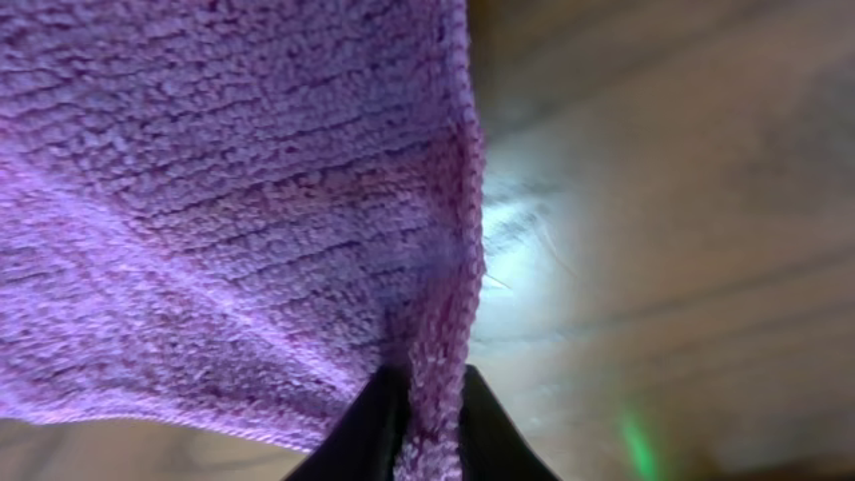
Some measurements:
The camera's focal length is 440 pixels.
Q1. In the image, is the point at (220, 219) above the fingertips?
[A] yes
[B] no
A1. [A] yes

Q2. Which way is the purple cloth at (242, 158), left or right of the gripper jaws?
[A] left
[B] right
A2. [A] left

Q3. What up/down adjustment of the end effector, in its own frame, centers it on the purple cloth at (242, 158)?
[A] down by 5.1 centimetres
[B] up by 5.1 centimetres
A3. [B] up by 5.1 centimetres

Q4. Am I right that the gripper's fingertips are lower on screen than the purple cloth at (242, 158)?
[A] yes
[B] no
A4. [A] yes

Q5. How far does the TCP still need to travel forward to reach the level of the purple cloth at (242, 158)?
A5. 0.9 centimetres

